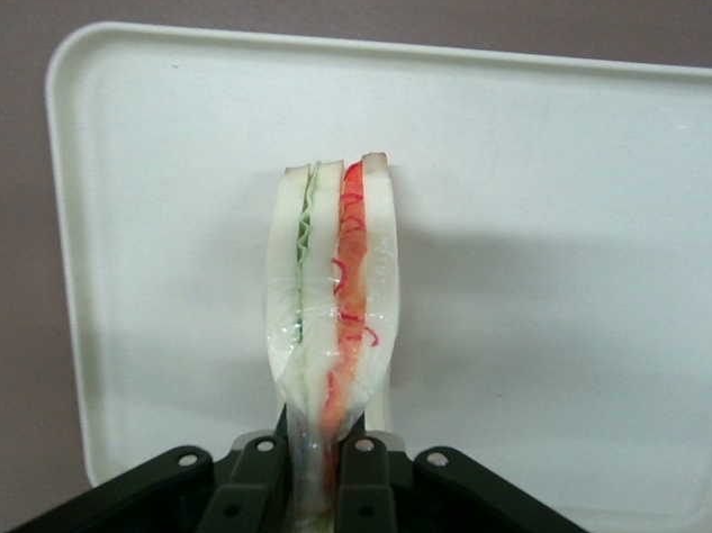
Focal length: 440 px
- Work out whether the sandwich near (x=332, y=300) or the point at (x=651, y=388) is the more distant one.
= point at (x=651, y=388)
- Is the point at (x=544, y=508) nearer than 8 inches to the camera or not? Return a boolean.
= true
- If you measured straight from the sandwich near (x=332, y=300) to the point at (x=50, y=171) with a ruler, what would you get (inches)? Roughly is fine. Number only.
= 7
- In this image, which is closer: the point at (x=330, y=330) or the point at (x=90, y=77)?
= point at (x=330, y=330)
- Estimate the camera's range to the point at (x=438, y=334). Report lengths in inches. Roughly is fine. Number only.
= 9
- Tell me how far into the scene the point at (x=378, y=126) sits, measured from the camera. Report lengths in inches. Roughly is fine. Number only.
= 8
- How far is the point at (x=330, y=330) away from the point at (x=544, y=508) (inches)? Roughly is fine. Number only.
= 3
